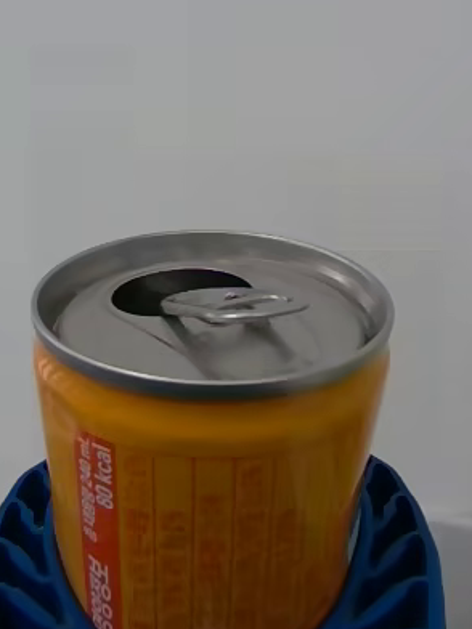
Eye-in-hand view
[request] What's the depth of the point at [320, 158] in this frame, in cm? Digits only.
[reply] 30.3
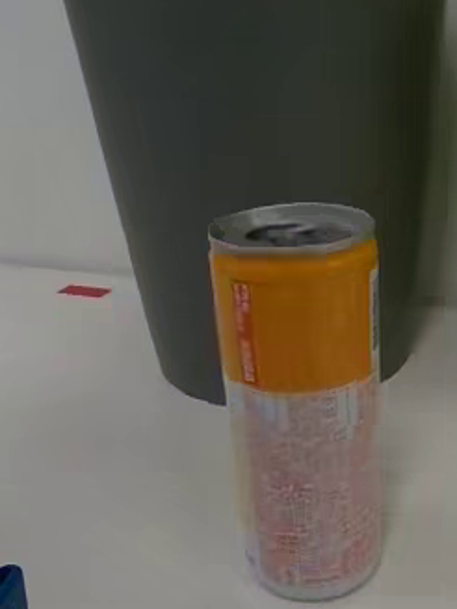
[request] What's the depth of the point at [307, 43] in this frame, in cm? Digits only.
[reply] 30.3
